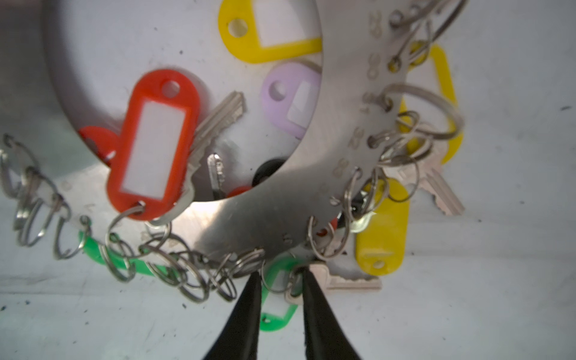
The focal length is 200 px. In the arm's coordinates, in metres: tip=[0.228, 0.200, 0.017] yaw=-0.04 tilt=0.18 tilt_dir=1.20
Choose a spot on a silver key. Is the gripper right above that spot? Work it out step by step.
Silver key: pixel (342, 281)
Going straight down, the gripper lands at: (277, 271)
Gap right in the picture ~ 0.034 m
Gap up in the picture ~ -0.008 m
Picture right, in the arm's axes = (cos(yaw), sin(yaw)) = (cos(-0.04), sin(-0.04)) = (0.999, -0.040)
Picture up, in the arm's axes = (-sin(yaw), cos(yaw)) = (0.040, 0.999)
Move = gap right * picture right + gap up * picture up = 0.034 * (0.999, -0.040) + (-0.008) * (0.040, 0.999) = (0.034, -0.009) m
New position = tip + move = (0.228, 0.200) + (0.034, -0.009) = (0.262, 0.191) m
Length of the move = sqrt(0.034**2 + (-0.009)**2) = 0.035 m
Lined up (within 0.02 m)? 0.035 >= 0.02, so no
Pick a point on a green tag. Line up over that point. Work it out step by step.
Green tag: pixel (278, 311)
Going straight down, the gripper lands at: (277, 271)
Gap right in the picture ~ 0.000 m
Gap up in the picture ~ -0.026 m
Picture right, in the arm's axes = (cos(yaw), sin(yaw)) = (cos(-0.04), sin(-0.04)) = (0.999, -0.040)
Picture up, in the arm's axes = (-sin(yaw), cos(yaw)) = (0.040, 0.999)
Move = gap right * picture right + gap up * picture up = 0.000 * (0.999, -0.040) + (-0.026) * (0.040, 0.999) = (-0.001, -0.026) m
New position = tip + move = (0.228, 0.200) + (-0.001, -0.026) = (0.227, 0.174) m
Length of the move = sqrt((-0.001)**2 + (-0.026)**2) = 0.026 m
Lined up before moving (within 0.02 m)? 0.026 >= 0.02, so no
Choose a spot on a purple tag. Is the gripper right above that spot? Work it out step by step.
Purple tag: pixel (289, 97)
Going straight down, the gripper lands at: (277, 271)
Gap right in the picture ~ 0.005 m
Gap up in the picture ~ 0.078 m
Picture right, in the arm's axes = (cos(yaw), sin(yaw)) = (cos(-0.04), sin(-0.04)) = (0.999, -0.040)
Picture up, in the arm's axes = (-sin(yaw), cos(yaw)) = (0.040, 0.999)
Move = gap right * picture right + gap up * picture up = 0.005 * (0.999, -0.040) + 0.078 * (0.040, 0.999) = (0.008, 0.078) m
New position = tip + move = (0.228, 0.200) + (0.008, 0.078) = (0.236, 0.278) m
Length of the move = sqrt(0.008**2 + 0.078**2) = 0.078 m
Lined up (within 0.02 m)? 0.078 >= 0.02, so no
